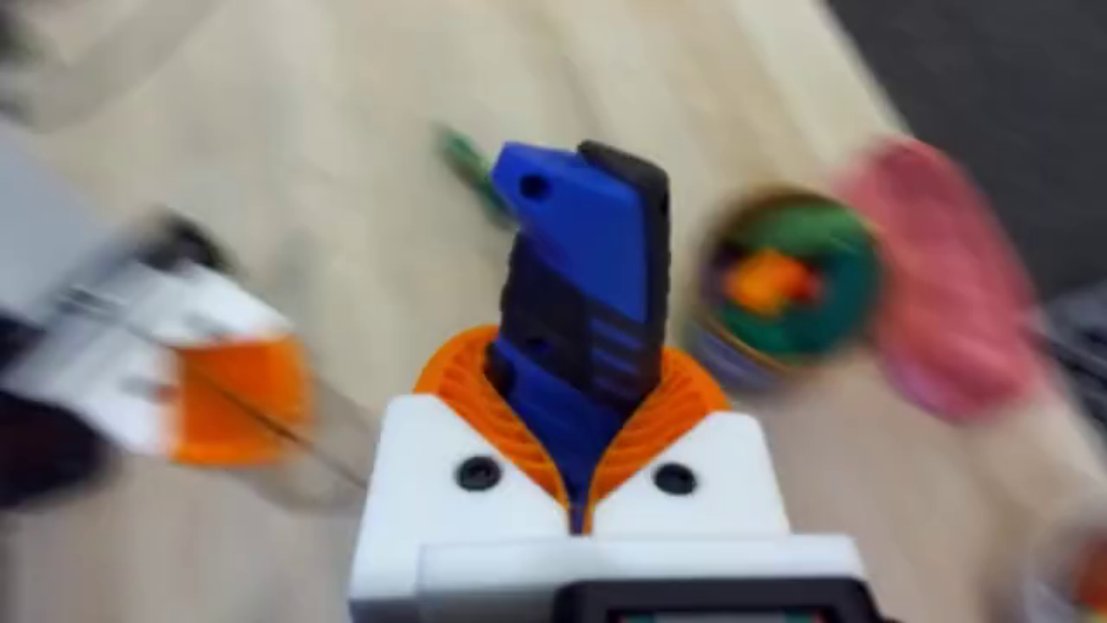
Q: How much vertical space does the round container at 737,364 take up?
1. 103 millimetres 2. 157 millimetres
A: 1
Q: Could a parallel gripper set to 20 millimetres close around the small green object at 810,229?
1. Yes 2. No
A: 2
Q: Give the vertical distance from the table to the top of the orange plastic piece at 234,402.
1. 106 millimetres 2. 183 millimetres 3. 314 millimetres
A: 2
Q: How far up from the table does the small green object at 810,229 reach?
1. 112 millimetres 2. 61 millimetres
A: 1
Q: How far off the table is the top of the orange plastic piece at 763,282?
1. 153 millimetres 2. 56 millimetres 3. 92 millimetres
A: 3
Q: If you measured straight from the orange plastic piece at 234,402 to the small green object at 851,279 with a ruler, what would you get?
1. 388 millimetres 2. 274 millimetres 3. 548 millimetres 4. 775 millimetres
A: 1
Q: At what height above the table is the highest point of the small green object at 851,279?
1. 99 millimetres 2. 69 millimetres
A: 1
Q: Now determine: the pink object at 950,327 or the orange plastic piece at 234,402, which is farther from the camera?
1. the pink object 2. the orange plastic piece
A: 1
